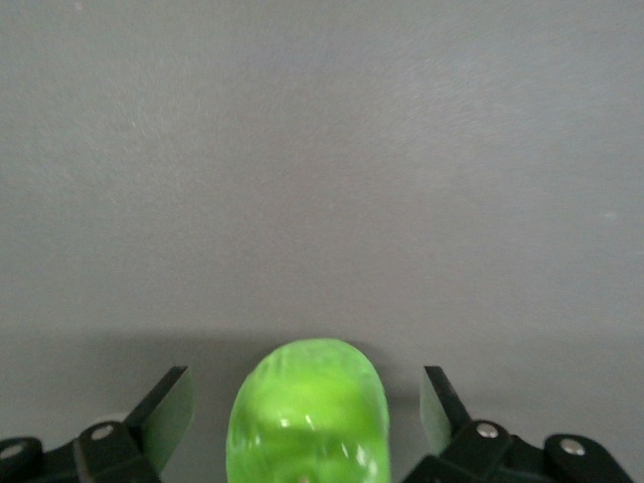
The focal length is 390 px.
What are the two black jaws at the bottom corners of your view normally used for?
Gripping and holding objects
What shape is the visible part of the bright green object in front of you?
Rounded, elongated dome
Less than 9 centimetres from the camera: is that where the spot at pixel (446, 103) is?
No
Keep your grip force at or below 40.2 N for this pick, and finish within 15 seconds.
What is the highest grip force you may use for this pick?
40.2 N
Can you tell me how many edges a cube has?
A cube has 12 edges.
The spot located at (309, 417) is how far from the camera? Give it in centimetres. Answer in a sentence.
It's 13.8 centimetres away.
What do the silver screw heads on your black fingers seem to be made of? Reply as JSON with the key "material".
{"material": "metal"}
